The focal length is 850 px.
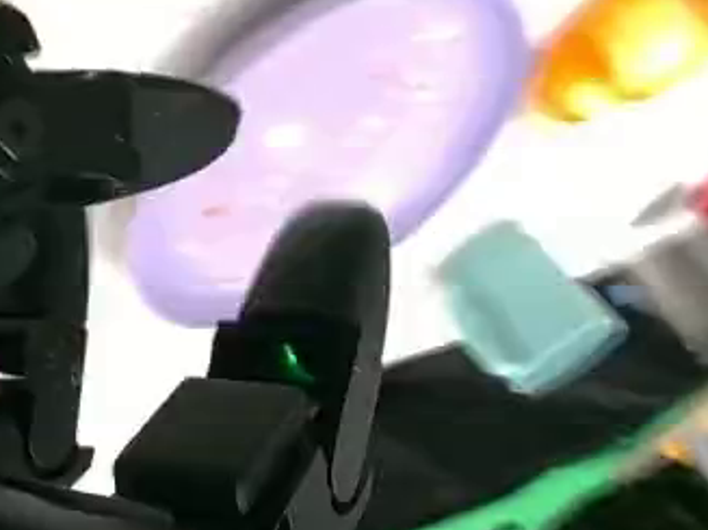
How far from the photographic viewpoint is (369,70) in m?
0.36

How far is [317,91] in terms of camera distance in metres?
0.35

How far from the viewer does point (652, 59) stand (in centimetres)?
43.9

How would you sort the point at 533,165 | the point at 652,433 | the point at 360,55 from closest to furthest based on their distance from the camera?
the point at 360,55
the point at 533,165
the point at 652,433

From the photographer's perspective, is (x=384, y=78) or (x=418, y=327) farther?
(x=418, y=327)

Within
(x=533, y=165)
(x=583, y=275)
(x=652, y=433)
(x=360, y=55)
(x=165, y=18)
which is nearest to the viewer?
(x=165, y=18)

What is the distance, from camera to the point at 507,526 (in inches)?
47.47

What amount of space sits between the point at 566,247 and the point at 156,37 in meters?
0.51

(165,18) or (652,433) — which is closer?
(165,18)

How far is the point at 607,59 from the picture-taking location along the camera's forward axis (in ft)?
1.43

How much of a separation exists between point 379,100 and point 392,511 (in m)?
0.65

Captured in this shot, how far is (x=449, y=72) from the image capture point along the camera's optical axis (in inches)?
15.38

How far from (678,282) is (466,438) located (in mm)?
1413

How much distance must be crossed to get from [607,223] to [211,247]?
44.6cm

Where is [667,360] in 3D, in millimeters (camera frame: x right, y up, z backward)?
(419, -131, -1193)

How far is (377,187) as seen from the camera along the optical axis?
0.43m

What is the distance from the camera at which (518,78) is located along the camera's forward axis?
408 mm

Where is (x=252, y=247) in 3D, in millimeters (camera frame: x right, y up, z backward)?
(-49, 8, -405)

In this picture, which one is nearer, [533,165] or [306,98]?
[306,98]

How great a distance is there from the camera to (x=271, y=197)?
15.25 inches

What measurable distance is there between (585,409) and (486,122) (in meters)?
0.77

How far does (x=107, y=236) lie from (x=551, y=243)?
0.43m

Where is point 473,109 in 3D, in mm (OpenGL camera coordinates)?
(54, 72, -420)
